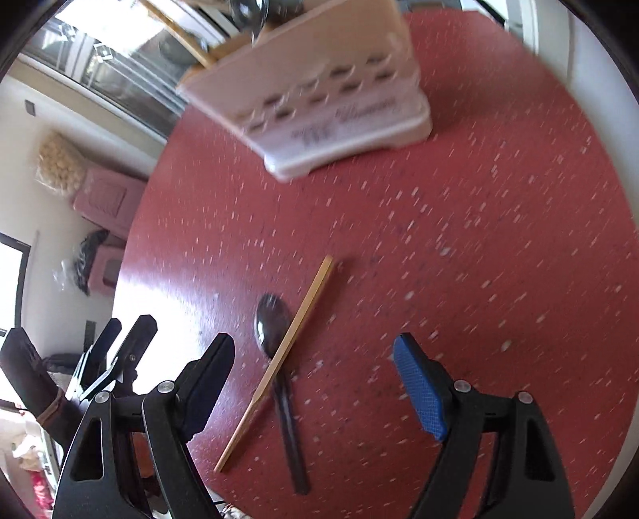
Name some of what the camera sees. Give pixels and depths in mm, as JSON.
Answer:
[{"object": "single wooden chopstick", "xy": [279, 359], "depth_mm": 166}, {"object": "dark spoon", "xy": [275, 331], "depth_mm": 180}]

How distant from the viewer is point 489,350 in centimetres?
11.2

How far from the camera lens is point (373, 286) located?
0.157m

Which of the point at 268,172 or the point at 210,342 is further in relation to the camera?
the point at 268,172

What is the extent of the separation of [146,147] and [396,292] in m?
1.238

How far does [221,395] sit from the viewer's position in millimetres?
194

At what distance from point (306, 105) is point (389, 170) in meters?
0.080

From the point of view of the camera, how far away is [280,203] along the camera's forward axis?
0.703 ft

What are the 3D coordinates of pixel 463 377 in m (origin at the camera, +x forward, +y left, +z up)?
(0.115, -0.088, -0.061)

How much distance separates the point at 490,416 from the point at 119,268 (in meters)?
1.654

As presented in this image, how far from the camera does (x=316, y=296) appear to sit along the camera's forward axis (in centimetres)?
17.0

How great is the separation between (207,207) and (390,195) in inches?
8.46

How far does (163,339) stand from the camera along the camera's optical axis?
25.8 centimetres

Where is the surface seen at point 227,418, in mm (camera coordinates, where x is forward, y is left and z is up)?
(185, 77, -131)

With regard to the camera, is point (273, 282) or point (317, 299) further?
point (273, 282)

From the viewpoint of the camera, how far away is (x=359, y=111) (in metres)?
0.142

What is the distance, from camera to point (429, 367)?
0.083 m

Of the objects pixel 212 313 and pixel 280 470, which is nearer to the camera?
pixel 280 470
